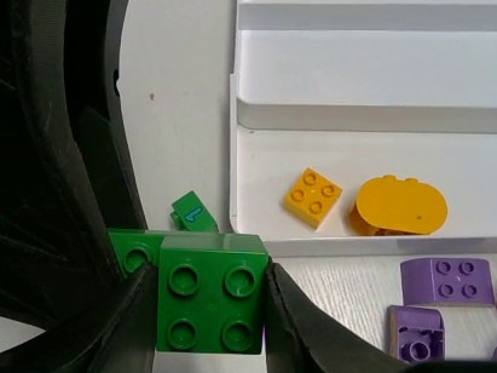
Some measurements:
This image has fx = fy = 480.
If this photo were mirrored left-to-right, would the yellow square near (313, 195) then appear to the right of the square green lego near (212, 274)?
no

Using screen coordinates where y increases downward, is the dy needed to move a cursor from the yellow square to the square green lego near (212, 274) negative or positive?
positive

If the yellow square stays put and the square green lego near (212, 274) is nudged so they touch, which way is the square green lego near (212, 274) nudged, right or left, as the camera sees it?
right

